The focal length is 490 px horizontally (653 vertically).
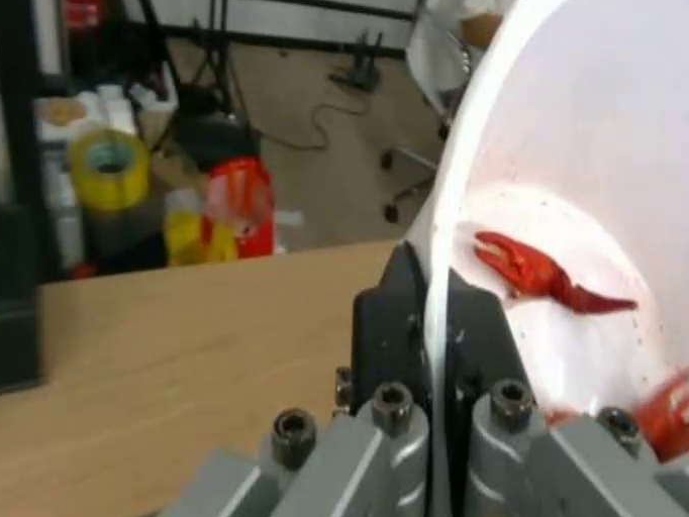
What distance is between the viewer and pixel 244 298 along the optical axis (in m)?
0.687

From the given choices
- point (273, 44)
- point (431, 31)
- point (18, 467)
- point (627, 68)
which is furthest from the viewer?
point (273, 44)

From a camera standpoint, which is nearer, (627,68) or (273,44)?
(627,68)

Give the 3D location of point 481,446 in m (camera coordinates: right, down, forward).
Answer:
(0.026, 0.027, 0.092)

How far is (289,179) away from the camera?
221.1 cm

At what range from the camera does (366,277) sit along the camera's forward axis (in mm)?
774

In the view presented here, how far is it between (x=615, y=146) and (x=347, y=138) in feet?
7.840

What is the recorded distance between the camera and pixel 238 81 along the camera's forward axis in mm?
2596

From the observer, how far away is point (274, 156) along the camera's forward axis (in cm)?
228.7

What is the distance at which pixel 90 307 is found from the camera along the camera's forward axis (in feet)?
2.011

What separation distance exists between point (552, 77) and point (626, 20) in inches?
1.13

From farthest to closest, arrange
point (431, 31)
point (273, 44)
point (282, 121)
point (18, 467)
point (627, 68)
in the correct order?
point (273, 44), point (282, 121), point (431, 31), point (18, 467), point (627, 68)

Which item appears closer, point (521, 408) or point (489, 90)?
point (521, 408)

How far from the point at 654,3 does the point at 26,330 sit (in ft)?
1.800

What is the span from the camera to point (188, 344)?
61.7 cm

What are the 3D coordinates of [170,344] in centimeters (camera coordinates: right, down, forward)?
(-21.3, 8.0, 61.0)

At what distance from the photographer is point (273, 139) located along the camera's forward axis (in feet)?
7.760

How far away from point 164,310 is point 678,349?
57.4 centimetres

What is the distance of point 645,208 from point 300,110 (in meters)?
2.470

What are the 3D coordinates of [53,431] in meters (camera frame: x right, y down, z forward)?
(-0.299, 0.134, 0.510)

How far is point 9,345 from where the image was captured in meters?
0.490

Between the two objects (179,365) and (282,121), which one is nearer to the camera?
(179,365)
